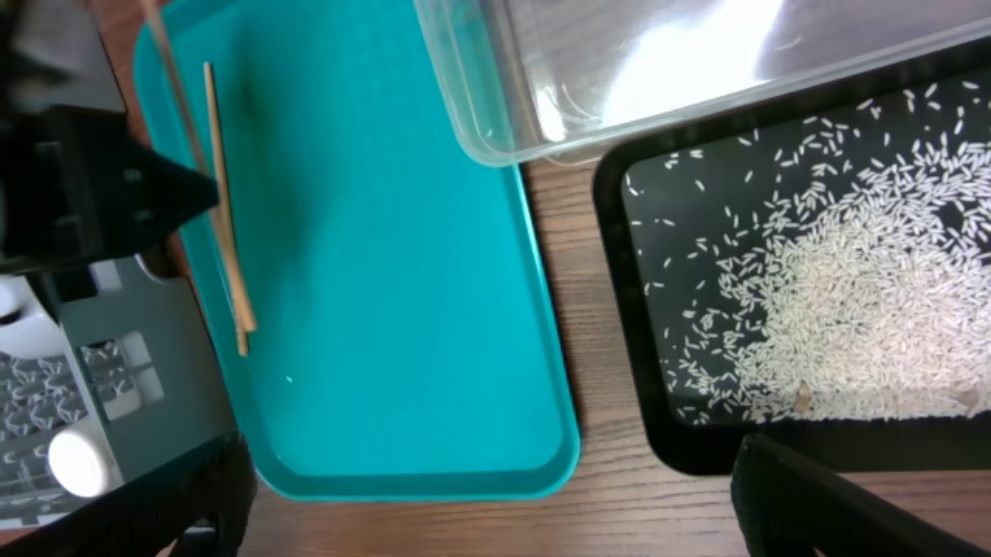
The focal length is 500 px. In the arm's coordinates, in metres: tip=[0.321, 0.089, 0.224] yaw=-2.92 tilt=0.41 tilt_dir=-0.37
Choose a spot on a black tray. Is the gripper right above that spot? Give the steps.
Black tray: pixel (934, 443)
Going straight down, the gripper lands at: (622, 265)
Offset right in the image ≈ 0.160 m
Offset up in the image ≈ -0.080 m
Image right, in the arm's axes = (cos(yaw), sin(yaw)) = (cos(-2.92), sin(-2.92)) = (-0.976, -0.220)
Image up, in the arm's axes = (-sin(yaw), cos(yaw)) = (0.220, -0.976)
Move = offset right × image right + offset up × image up = 0.160 × (-0.976, -0.220) + (-0.080) × (0.220, -0.976) = (-0.174, 0.043) m
New position = tip + move = (0.321, 0.089) + (-0.174, 0.043) = (0.147, 0.132) m
Length of the move = √((-0.174)² + 0.043²) = 0.179 m
Lined up (within 0.02 m)? 0.179 ≥ 0.02, so no
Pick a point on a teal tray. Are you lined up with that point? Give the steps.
Teal tray: pixel (397, 387)
Going straight down, the gripper lands at: (622, 265)
Offset right in the image ≈ -0.163 m
Offset up in the image ≈ -0.106 m
Image right, in the arm's axes = (cos(yaw), sin(yaw)) = (cos(-2.92), sin(-2.92)) = (-0.976, -0.220)
Image up, in the arm's axes = (-sin(yaw), cos(yaw)) = (0.220, -0.976)
Move = offset right × image right + offset up × image up = -0.163 × (-0.976, -0.220) + (-0.106) × (0.220, -0.976) = (0.136, 0.139) m
New position = tip + move = (0.321, 0.089) + (0.136, 0.139) = (0.457, 0.228) m
Length of the move = √(0.136² + 0.139²) = 0.194 m
Lined up (within 0.02 m)? 0.194 ≥ 0.02, so no
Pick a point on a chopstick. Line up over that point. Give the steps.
Chopstick: pixel (222, 231)
Going straight down, the gripper lands at: (622, 265)
Offset right in the image ≈ -0.313 m
Offset up in the image ≈ 0.009 m
Image right, in the arm's axes = (cos(yaw), sin(yaw)) = (cos(-2.92), sin(-2.92)) = (-0.976, -0.220)
Image up, in the arm's axes = (-sin(yaw), cos(yaw)) = (0.220, -0.976)
Move = offset right × image right + offset up × image up = -0.313 × (-0.976, -0.220) + 0.009 × (0.220, -0.976) = (0.307, 0.060) m
New position = tip + move = (0.321, 0.089) + (0.307, 0.060) = (0.628, 0.149) m
Length of the move = √(0.307² + 0.060²) = 0.313 m
Lined up before the move (within 0.02 m)? 0.313 ≥ 0.02, so no
